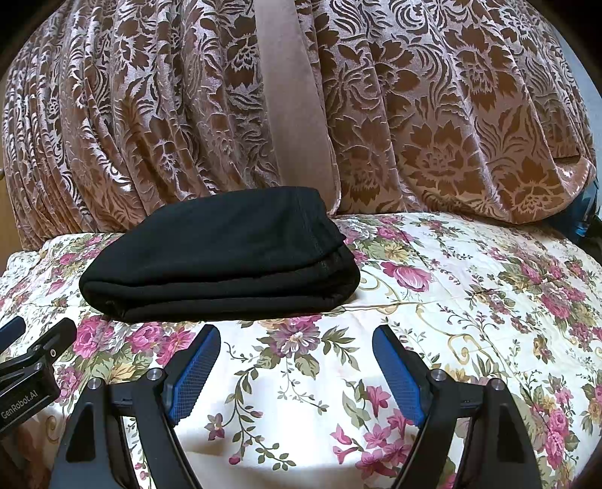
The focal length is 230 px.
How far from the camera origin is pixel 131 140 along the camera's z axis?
333mm

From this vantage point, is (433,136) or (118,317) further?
(433,136)

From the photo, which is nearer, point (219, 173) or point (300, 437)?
point (300, 437)

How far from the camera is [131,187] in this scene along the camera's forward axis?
1.320 feet

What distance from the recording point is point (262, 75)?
11.13 inches

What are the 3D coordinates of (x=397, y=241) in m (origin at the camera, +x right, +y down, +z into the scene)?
(0.157, -0.033, 0.337)

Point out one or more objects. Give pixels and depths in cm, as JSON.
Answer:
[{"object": "patterned curtain", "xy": [452, 124], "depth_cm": 31.3}]

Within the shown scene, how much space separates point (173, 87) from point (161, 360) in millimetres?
452

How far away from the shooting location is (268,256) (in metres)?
0.212

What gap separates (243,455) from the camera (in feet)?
0.322

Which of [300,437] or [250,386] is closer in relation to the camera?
[300,437]

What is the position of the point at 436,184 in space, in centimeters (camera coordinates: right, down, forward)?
(31.1, -17.5, 42.8)

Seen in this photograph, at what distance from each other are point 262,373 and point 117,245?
0.234 meters

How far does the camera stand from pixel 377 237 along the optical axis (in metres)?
0.344

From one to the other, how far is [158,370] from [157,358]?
0.366 feet

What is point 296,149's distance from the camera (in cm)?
35.7

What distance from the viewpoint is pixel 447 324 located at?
0.607ft

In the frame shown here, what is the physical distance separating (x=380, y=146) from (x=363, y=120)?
0.199 ft
